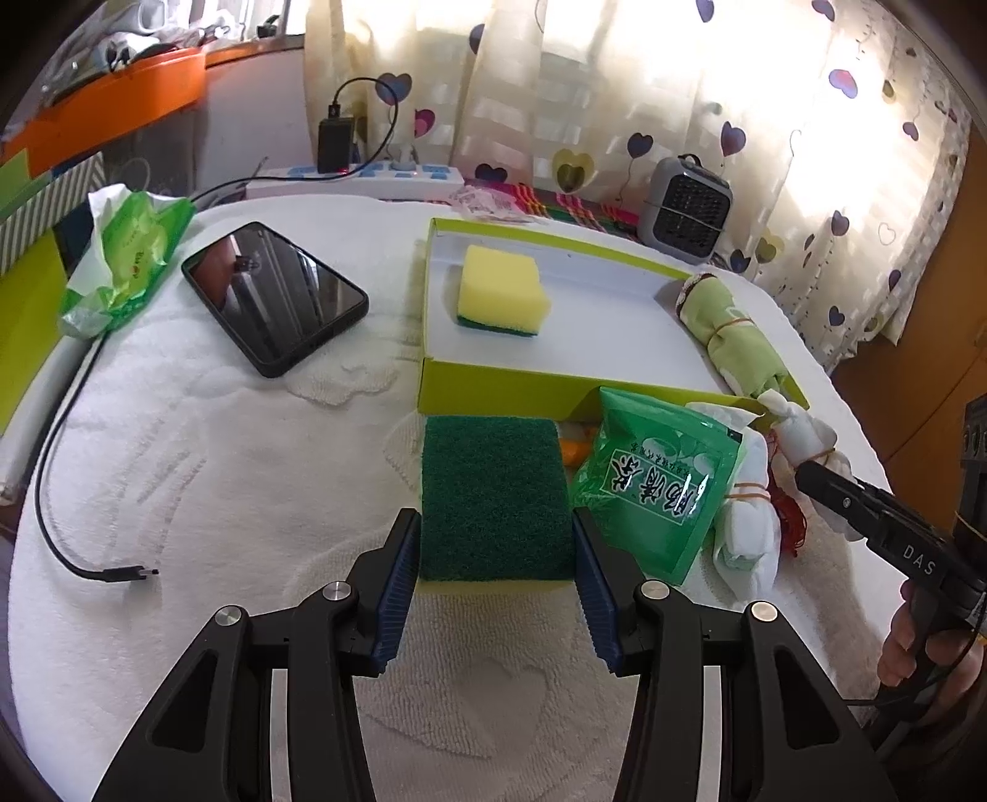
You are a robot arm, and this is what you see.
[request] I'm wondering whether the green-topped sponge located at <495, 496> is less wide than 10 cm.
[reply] yep
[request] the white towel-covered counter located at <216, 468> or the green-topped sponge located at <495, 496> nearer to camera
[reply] The green-topped sponge, it seems.
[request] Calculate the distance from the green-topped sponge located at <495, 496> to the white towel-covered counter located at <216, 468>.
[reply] About 125 mm apart.
